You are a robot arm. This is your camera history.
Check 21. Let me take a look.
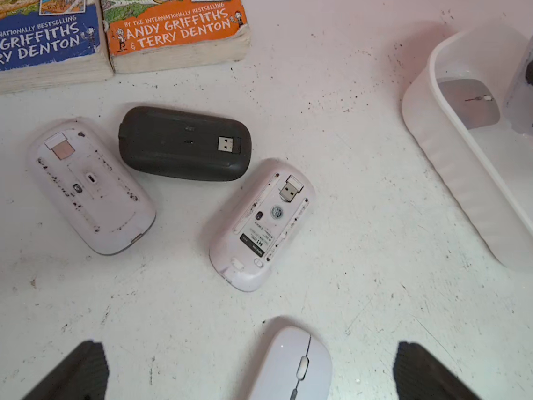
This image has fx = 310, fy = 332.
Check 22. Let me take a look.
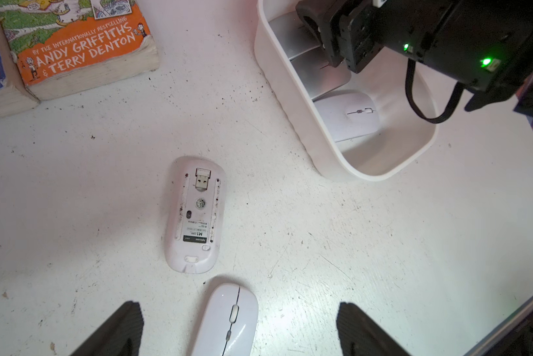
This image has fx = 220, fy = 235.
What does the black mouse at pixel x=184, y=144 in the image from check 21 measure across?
I'd estimate 5.5 cm.
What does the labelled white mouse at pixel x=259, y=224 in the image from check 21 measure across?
Around 5.2 cm, I'd say.
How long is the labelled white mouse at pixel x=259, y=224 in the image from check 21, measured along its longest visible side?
About 10.7 cm.
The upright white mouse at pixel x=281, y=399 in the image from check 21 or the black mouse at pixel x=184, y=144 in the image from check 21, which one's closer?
the upright white mouse
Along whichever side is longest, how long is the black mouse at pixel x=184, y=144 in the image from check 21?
Around 11.1 cm, longest side.
